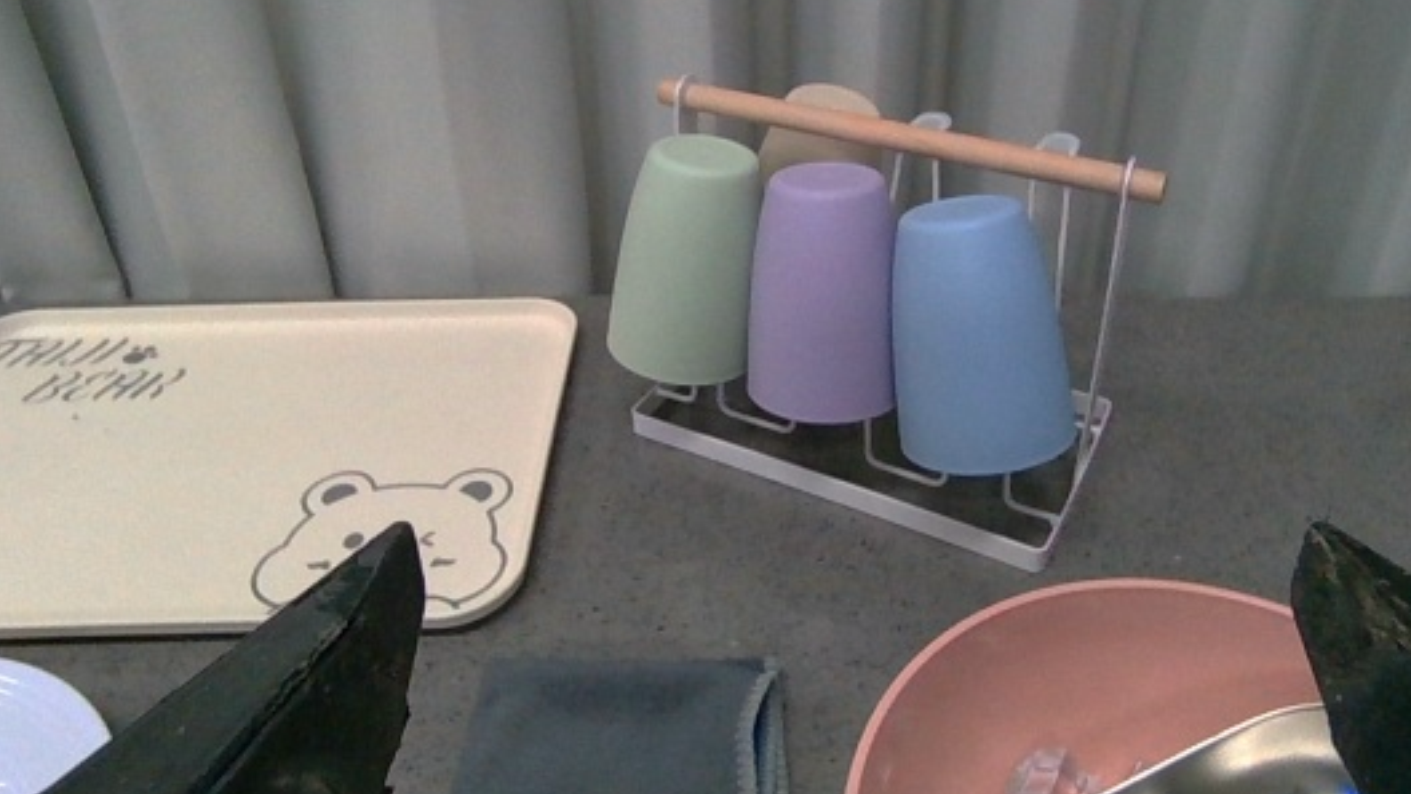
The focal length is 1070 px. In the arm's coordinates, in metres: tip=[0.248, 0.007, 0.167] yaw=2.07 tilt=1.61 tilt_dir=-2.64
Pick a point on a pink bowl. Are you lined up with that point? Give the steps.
Pink bowl: pixel (1096, 755)
Spot straight below the gripper: below the picture
Offset right in the picture ≈ 0.100 m
Offset up in the picture ≈ 0.164 m
Picture right, in the arm's axes = (cos(yaw), sin(yaw)) = (cos(2.07), sin(2.07)) = (-0.479, 0.878)
Picture up, in the arm's axes = (-sin(yaw), cos(yaw)) = (-0.878, -0.479)
Move = offset right × picture right + offset up × picture up = 0.100 × (-0.479, 0.878) + 0.164 × (-0.878, -0.479) = (-0.192, 0.009) m
New position = tip + move = (0.248, 0.007) + (-0.192, 0.009) = (0.056, 0.016) m
Distance to move = √((-0.192)² + 0.009²) = 0.192 m
Lined up (within 0.02 m)? 0.192 ≥ 0.02, so no
